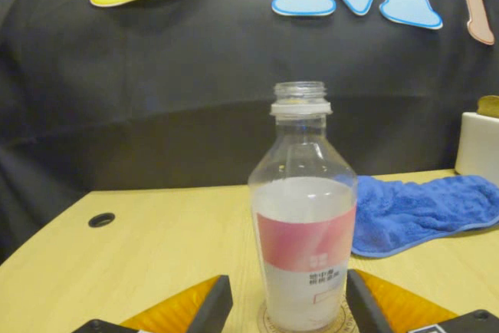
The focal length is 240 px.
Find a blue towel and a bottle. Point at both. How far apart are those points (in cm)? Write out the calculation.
Blue towel: at (410, 212), depth ≈ 30.8 cm
Bottle: at (300, 180), depth ≈ 11.4 cm
Difference across the image ≈ 18.5 cm
Depth difference = 30.8 - 11.4 = 19.4 cm
Total distance = √(difference across the image² + depth difference²) = √(18.5² + 19.4²) = 26.8 cm
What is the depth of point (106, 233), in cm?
32.8
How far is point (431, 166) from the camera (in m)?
0.510
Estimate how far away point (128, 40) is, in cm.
34.0
